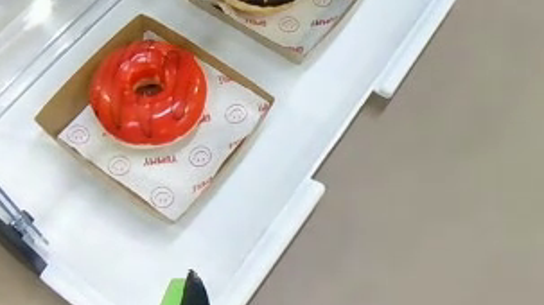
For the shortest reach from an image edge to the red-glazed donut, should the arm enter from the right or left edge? left
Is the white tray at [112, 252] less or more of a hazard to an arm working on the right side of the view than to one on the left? less
